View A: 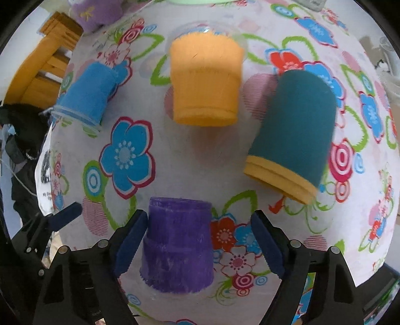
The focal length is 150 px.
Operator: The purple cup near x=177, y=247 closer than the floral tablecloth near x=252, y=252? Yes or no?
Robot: yes
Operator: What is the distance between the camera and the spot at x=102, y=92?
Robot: 0.141 m
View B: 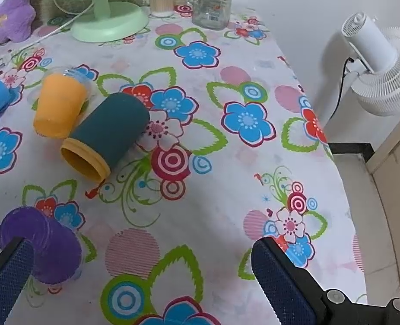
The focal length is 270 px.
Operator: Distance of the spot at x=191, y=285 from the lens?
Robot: 0.254 m
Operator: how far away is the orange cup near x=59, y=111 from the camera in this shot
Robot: 0.302 m
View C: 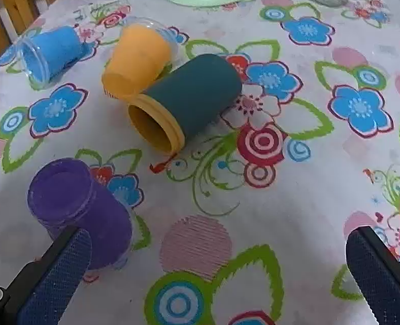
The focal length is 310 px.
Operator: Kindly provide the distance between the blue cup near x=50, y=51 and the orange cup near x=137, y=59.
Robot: 0.143 m
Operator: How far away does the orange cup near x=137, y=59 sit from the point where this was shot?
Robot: 0.327 m
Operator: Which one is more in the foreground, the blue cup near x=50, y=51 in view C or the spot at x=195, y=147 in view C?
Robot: the spot at x=195, y=147 in view C
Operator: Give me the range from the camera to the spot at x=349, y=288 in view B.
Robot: 0.263 m
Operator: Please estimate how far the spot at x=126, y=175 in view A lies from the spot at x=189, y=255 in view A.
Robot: 0.118 m
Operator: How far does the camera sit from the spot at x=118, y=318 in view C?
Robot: 0.220 m
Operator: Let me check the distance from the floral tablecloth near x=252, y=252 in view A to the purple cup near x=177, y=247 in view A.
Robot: 0.094 m
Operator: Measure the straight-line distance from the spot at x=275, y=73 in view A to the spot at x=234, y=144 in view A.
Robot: 0.104 m
